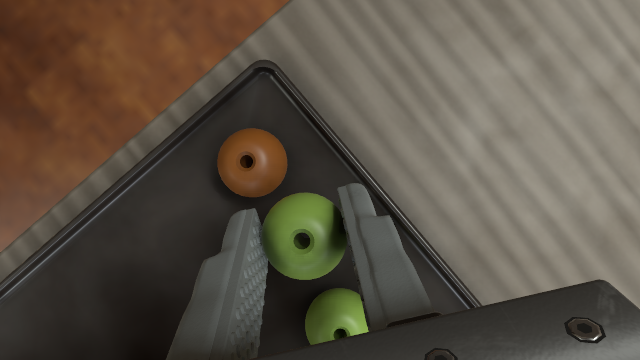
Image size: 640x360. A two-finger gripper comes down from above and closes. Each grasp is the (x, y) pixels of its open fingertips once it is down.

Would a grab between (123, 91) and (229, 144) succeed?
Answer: No

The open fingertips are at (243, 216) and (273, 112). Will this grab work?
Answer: Yes

